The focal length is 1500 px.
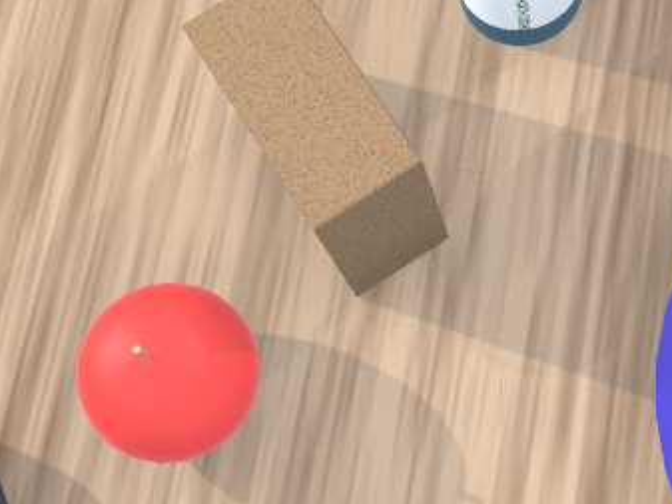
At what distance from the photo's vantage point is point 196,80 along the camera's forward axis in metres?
0.576

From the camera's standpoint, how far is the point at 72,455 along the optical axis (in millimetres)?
546

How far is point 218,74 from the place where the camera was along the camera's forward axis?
478 mm

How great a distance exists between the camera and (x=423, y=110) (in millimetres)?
558

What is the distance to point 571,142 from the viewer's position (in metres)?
0.545

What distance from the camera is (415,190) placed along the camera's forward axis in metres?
0.479

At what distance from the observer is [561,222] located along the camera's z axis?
538 mm

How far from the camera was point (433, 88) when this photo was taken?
0.560 m
